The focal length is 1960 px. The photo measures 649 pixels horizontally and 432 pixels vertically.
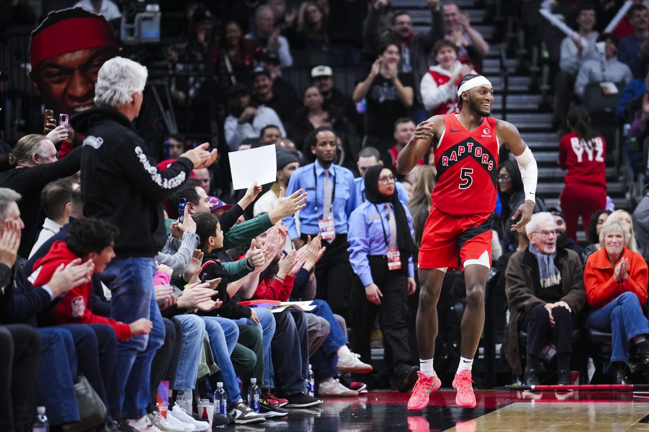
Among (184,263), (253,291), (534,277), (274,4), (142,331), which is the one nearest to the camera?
(142,331)

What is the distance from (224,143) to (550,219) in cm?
621

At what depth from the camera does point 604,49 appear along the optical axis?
25203mm

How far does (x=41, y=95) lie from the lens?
1689cm

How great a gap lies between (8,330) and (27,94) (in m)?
13.5

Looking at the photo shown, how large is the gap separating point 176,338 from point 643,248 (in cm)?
857

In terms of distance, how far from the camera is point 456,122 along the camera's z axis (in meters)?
12.6

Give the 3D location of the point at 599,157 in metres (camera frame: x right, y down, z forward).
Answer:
(2.96, -0.63, 21.14)

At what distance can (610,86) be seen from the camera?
2458 centimetres

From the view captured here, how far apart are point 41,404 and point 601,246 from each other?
8664 millimetres

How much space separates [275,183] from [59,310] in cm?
898

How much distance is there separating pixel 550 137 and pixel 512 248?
7.26 metres

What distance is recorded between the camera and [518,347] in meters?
16.4

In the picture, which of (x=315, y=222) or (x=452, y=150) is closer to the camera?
(x=452, y=150)

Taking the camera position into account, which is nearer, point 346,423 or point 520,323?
point 346,423

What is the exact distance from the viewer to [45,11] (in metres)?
25.7

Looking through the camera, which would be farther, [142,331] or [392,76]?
[392,76]

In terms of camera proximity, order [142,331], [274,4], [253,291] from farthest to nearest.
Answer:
[274,4] > [253,291] > [142,331]

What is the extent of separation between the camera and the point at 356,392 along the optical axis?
15336 mm

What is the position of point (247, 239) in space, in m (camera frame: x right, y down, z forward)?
(-0.53, 0.16, 13.57)

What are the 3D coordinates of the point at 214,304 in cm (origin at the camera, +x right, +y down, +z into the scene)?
(-63, 50, 1123)

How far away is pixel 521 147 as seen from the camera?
13.0m

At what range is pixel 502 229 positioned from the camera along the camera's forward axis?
1953 cm
